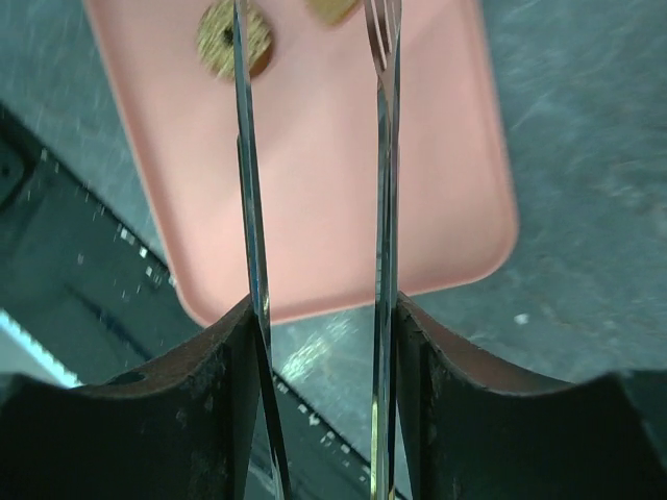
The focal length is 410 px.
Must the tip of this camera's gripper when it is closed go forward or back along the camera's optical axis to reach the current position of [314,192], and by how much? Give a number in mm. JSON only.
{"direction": "forward", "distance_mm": 114}

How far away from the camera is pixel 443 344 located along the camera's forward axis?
0.312 feet

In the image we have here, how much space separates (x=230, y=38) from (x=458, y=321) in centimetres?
22.5

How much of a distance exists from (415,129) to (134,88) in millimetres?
181

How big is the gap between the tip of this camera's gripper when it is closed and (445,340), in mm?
60

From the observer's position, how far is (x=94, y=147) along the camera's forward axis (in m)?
0.276

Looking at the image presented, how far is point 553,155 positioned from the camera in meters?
0.247

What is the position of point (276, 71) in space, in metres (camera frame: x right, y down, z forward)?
(-0.034, -0.111, 0.251)

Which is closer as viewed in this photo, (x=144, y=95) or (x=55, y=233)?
(x=144, y=95)

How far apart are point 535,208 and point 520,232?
0.017m

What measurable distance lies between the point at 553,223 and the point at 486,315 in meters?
0.072

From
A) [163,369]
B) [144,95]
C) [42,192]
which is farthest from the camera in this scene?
[42,192]

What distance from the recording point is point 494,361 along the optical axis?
0.085 m

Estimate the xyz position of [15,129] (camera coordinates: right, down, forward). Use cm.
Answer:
(-21.8, -8.4, 27.8)

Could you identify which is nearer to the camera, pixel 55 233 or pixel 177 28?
pixel 177 28

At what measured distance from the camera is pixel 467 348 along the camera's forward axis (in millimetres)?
93

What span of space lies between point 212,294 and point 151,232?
2.36 inches

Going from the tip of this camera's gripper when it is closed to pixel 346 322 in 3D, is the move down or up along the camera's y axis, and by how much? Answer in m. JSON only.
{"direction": "down", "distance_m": 0.031}

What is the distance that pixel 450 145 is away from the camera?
24.9 cm

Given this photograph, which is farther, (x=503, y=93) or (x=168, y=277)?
(x=168, y=277)

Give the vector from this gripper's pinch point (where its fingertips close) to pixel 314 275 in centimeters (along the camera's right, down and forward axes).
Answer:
(-1.0, -0.2, 12.4)

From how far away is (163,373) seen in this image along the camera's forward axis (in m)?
0.078

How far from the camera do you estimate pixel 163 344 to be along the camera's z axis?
0.969ft

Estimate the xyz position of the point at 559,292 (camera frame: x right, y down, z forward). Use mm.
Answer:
(147, 26, 262)

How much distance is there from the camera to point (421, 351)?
3.75 inches

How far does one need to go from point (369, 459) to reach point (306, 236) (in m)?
0.171

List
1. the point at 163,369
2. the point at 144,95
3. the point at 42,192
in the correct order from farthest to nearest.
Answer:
1. the point at 42,192
2. the point at 144,95
3. the point at 163,369
